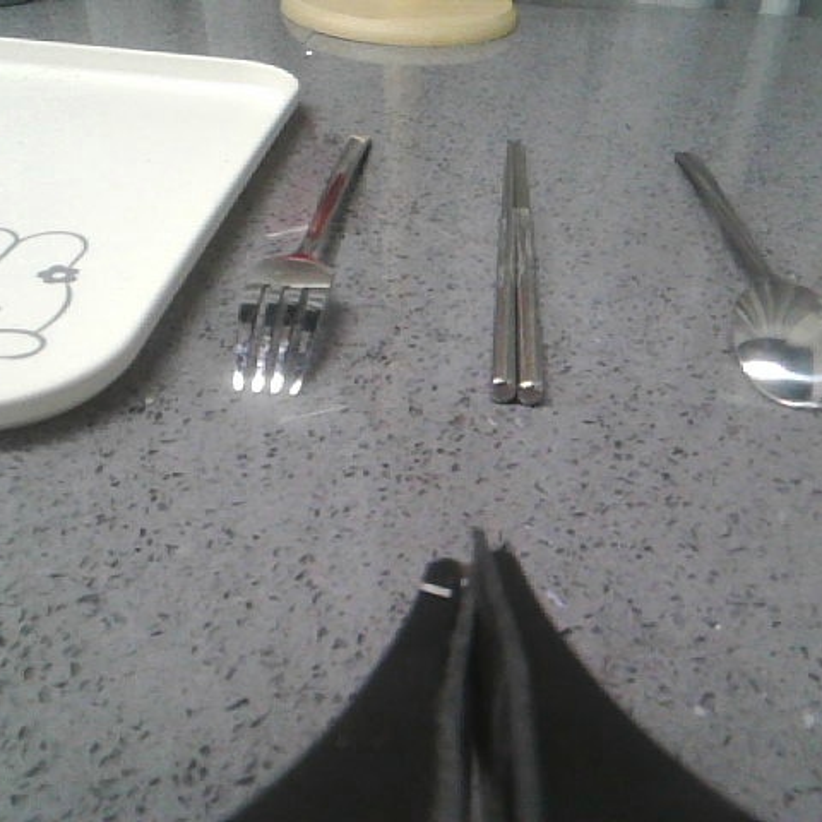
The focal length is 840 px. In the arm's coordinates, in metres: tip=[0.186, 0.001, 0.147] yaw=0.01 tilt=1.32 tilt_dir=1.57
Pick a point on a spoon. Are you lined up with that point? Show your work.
Spoon: pixel (774, 297)
Where the gripper would land if lowered straight down: (477, 787)
Offset right in the picture: about 0.099 m
Offset up in the picture: about 0.163 m
Picture right, in the arm's axes = (cos(yaw), sin(yaw)) = (cos(0.01), sin(0.01)) = (1.000, 0.010)
Picture up, in the arm's axes = (-sin(yaw), cos(yaw)) = (-0.010, 1.000)
Move = offset right * picture right + offset up * picture up = 0.099 * (1.000, 0.010) + 0.163 * (-0.010, 1.000) = (0.097, 0.164) m
Goal = tip + move = (0.186, 0.001) + (0.097, 0.164) = (0.283, 0.165) m
Length of the move = sqrt(0.097^2 + 0.164^2) = 0.191 m
Lined up (within 0.02 m)? 0.191 >= 0.02, so no
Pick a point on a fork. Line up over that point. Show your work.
Fork: pixel (303, 273)
Where the gripper would land if lowered straight down: (477, 787)
Offset right in the picture: about -0.048 m
Offset up in the picture: about 0.141 m
Picture right, in the arm's axes = (cos(yaw), sin(yaw)) = (cos(0.01), sin(0.01)) = (1.000, 0.010)
Picture up, in the arm's axes = (-sin(yaw), cos(yaw)) = (-0.010, 1.000)
Move = offset right * picture right + offset up * picture up = -0.048 * (1.000, 0.010) + 0.141 * (-0.010, 1.000) = (-0.049, 0.141) m
Goal = tip + move = (0.186, 0.001) + (-0.049, 0.141) = (0.137, 0.142) m
Length of the move = sqrt((-0.049)^2 + 0.141^2) = 0.149 m
Lined up to begin with (within 0.02 m)? 0.149 >= 0.02, so no
